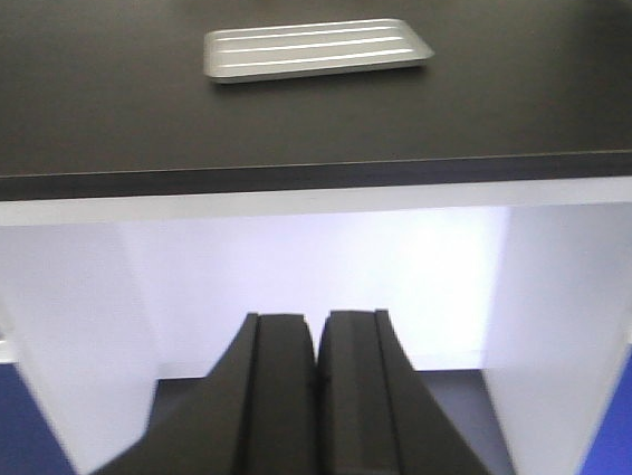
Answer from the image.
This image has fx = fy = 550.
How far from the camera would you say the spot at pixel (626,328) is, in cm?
approximately 58.5 cm
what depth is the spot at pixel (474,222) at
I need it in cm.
approximately 100.0 cm
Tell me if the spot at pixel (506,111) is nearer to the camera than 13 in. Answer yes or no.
no
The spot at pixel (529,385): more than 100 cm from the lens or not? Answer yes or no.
no
